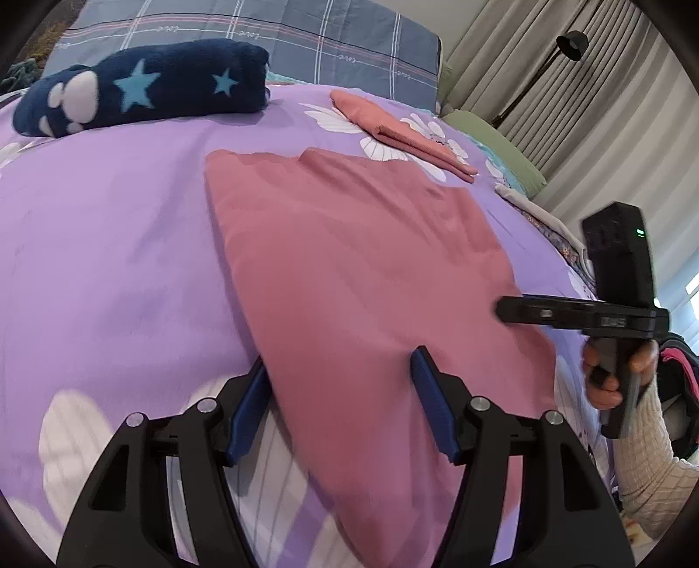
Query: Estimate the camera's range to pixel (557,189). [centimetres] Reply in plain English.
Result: Looking through the camera, pixel (557,189) is about 84.9 centimetres away.
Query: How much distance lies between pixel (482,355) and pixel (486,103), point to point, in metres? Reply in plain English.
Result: The straight-line distance between pixel (482,355) and pixel (486,103) is 1.428 metres.
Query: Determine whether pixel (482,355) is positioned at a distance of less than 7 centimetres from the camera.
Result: no
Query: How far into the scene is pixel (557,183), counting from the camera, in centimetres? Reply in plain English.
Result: Measured from the camera, pixel (557,183) is 83.9 centimetres away.
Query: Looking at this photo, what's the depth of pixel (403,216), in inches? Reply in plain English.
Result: Looking through the camera, pixel (403,216) is about 7.4 inches away.
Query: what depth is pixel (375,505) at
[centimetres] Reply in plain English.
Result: Pixel (375,505) lies at roughly 7.8 centimetres from the camera.
